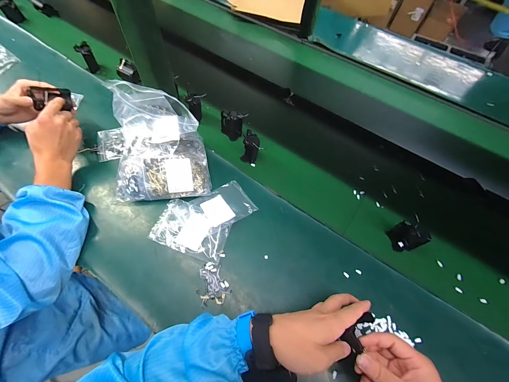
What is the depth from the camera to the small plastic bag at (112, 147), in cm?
56.1
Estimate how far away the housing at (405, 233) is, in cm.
45.1
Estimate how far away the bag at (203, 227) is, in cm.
47.6
